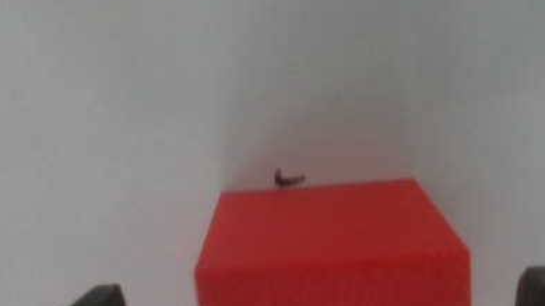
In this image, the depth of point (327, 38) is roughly 6 inches.
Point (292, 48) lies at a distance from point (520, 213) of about 3 inches.
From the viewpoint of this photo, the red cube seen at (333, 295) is 4 inches away.
